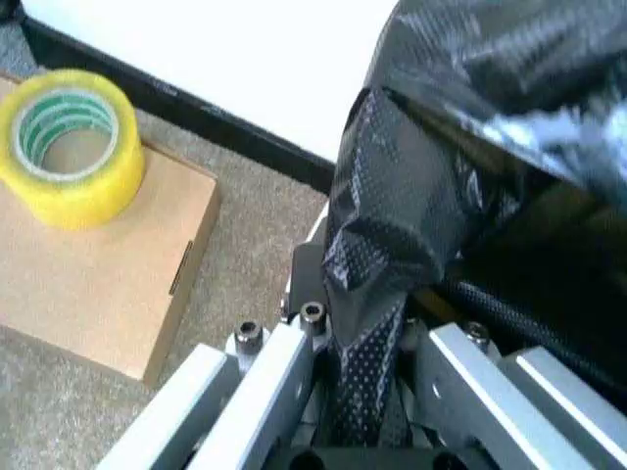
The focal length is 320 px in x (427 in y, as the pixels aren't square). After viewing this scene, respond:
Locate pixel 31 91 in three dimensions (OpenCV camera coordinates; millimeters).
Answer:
(-280, -108, 307)

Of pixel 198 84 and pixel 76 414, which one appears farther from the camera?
pixel 198 84

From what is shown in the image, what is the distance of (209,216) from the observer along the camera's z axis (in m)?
0.387

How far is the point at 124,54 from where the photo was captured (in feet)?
1.313

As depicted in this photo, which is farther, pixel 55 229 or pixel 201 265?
pixel 201 265

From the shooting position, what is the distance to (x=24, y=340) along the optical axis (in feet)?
0.988

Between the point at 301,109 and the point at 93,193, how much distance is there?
0.770 feet

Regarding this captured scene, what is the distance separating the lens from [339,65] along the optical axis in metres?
0.342

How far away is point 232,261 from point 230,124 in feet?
0.463

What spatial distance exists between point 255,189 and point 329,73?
16.9 cm

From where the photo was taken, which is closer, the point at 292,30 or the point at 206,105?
the point at 292,30

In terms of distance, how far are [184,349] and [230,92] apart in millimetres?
243

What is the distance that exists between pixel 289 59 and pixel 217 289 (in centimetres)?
22.4

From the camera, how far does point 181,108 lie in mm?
432

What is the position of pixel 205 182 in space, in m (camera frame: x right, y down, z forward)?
(-0.131, -0.050, 0.379)

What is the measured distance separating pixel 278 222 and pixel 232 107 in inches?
5.20

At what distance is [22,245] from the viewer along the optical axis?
298 millimetres

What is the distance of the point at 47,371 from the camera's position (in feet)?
1.024

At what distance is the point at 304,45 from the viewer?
336 millimetres

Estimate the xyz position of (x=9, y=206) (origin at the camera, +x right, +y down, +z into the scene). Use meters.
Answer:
(-0.299, -0.023, 0.305)

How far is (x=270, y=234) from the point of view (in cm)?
44.2
